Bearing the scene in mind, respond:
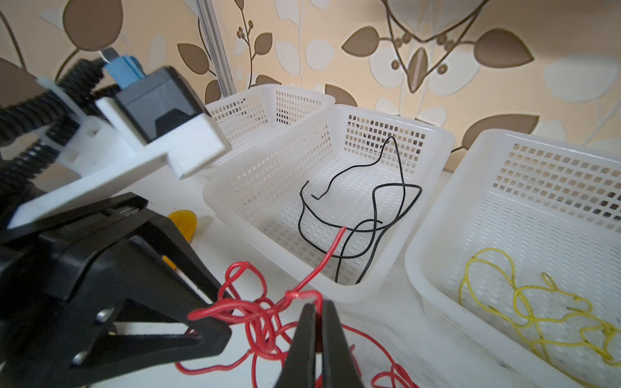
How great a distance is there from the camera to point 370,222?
0.374 metres

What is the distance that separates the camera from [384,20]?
0.407m

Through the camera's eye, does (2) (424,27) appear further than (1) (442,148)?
Yes

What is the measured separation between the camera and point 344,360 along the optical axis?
65 mm

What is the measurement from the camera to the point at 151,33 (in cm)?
55.9

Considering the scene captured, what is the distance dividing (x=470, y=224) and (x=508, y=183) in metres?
0.111

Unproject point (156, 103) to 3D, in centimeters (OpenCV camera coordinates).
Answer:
(-7.1, -3.9, 10.3)

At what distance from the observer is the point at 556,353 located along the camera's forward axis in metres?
0.226

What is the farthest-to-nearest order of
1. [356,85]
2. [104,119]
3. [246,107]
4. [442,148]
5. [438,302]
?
[246,107] > [356,85] > [442,148] > [438,302] > [104,119]

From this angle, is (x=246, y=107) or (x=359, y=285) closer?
(x=359, y=285)

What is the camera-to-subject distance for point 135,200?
0.160m

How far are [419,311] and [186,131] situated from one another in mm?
306

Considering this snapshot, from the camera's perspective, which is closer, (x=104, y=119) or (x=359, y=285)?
(x=104, y=119)

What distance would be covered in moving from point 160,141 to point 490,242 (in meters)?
0.418

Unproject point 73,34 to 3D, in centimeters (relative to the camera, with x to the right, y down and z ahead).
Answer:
(-48.4, -30.5, 46.2)

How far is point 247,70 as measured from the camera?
681mm

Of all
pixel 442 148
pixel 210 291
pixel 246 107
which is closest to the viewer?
pixel 210 291

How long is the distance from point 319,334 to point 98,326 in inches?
4.06

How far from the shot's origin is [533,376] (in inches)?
5.79

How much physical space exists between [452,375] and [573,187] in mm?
331

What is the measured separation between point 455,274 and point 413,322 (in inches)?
3.58

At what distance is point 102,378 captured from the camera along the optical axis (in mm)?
111

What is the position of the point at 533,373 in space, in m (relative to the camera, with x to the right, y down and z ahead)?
(0.152, 0.115, 0.147)
